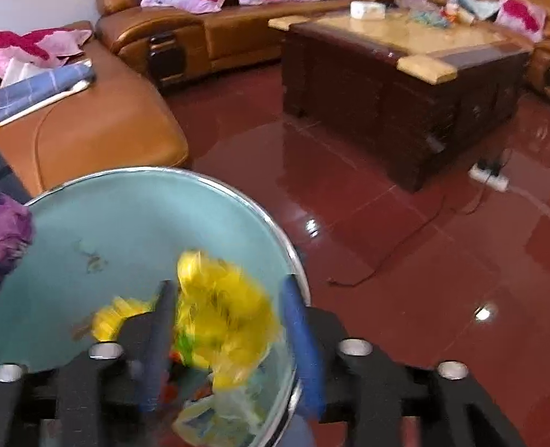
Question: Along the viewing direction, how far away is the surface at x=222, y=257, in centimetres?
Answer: 24 centimetres

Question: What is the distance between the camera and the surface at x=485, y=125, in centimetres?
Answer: 125 centimetres

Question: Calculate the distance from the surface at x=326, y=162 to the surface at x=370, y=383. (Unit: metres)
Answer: 1.22 metres

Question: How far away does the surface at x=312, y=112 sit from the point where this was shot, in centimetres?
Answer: 137 centimetres

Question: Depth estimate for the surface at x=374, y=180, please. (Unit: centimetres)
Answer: 117 centimetres

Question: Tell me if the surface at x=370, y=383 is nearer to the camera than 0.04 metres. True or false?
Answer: false

